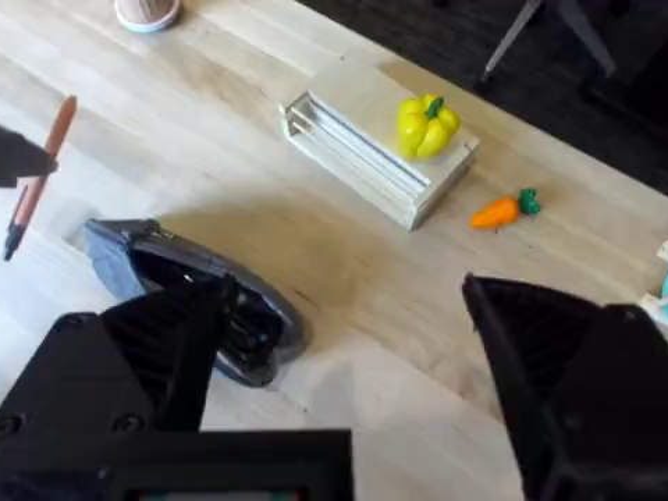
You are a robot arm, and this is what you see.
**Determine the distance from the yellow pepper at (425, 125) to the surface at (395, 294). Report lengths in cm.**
17.5 cm

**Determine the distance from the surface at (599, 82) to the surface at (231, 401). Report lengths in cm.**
159.8 cm

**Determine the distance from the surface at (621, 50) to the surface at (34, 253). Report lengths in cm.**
184.6 cm

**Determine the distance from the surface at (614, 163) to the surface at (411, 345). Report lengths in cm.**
136.9 cm

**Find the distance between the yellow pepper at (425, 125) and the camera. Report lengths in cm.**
47.3 cm

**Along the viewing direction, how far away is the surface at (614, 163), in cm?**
156.5 cm

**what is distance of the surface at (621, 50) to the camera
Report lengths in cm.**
168.5 cm

